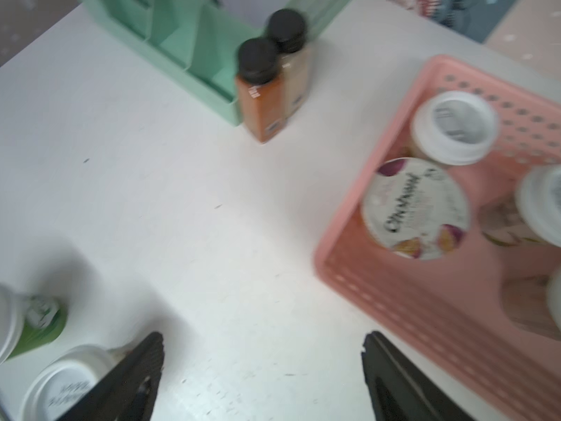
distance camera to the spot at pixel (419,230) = 9.0 in
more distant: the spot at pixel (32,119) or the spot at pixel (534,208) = the spot at pixel (32,119)
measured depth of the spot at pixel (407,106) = 9.3 in
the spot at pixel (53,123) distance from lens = 12.3 in
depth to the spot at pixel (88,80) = 13.2 in
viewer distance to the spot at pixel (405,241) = 8.8 in
